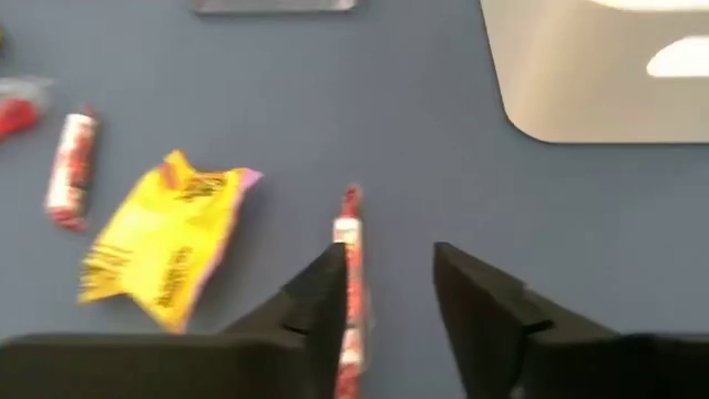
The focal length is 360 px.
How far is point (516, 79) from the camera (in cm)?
18.1
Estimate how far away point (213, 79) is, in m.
0.228
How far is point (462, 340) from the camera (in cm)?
8.4
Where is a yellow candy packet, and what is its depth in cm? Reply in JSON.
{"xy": [153, 258], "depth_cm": 14.5}
